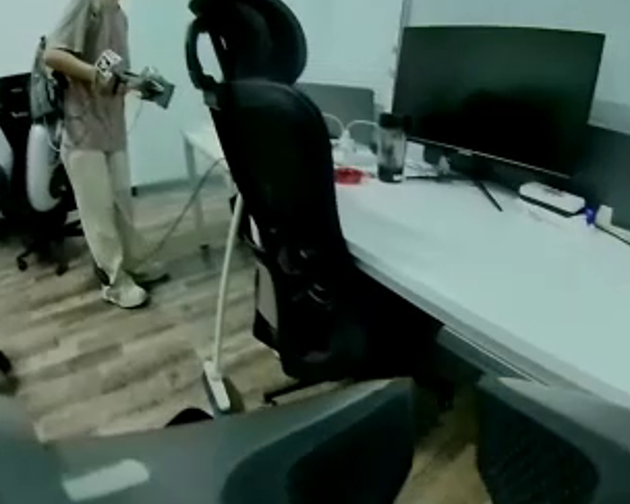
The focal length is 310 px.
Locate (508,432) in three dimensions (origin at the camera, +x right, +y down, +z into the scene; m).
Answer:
(0.055, 0.059, 0.079)

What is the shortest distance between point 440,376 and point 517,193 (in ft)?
2.552

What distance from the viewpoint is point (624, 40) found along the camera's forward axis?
0.415 m

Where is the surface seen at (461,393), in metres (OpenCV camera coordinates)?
(0.521, 0.562, 1.075)

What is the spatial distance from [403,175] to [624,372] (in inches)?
29.74

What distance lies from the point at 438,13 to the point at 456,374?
1.400m

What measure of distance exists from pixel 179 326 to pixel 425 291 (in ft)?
4.635

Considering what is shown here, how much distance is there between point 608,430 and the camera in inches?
1.82

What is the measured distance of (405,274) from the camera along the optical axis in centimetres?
46.0

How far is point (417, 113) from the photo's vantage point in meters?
0.884

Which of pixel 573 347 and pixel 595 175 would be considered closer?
pixel 573 347

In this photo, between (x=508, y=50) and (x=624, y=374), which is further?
(x=508, y=50)

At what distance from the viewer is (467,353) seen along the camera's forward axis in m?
1.182

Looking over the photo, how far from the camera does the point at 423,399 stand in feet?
3.557

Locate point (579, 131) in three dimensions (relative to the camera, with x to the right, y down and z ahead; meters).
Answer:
(0.572, -0.277, 0.502)

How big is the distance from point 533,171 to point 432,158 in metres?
0.439

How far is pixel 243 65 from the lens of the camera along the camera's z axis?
0.483 m

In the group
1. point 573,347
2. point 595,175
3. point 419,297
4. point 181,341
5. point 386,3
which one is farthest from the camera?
point 181,341

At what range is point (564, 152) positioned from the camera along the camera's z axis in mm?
547

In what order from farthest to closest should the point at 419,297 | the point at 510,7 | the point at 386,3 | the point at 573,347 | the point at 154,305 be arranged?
the point at 154,305 → the point at 386,3 → the point at 510,7 → the point at 419,297 → the point at 573,347

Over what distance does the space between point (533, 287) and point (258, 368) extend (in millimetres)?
1137

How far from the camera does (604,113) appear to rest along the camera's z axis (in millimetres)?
526

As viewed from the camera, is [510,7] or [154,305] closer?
[510,7]
